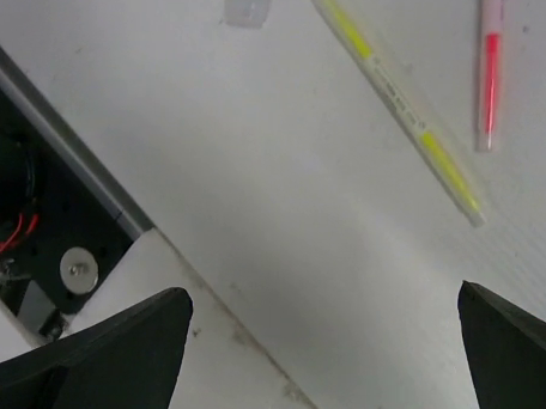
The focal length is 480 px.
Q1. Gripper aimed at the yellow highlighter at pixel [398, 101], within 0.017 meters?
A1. no

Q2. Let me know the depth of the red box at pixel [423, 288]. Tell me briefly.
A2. I don't see a red box.

